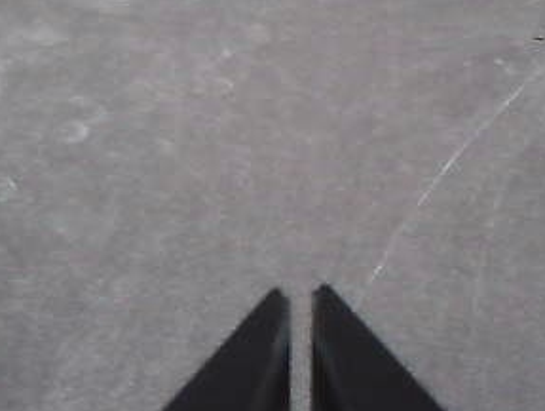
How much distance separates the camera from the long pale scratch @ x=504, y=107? It's 39.2 cm away.
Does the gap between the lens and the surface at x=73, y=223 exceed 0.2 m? Yes.
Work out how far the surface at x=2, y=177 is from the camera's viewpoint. Roughly 31.9 cm.
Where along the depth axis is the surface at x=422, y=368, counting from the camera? 27.1 cm.
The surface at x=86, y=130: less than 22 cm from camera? No.
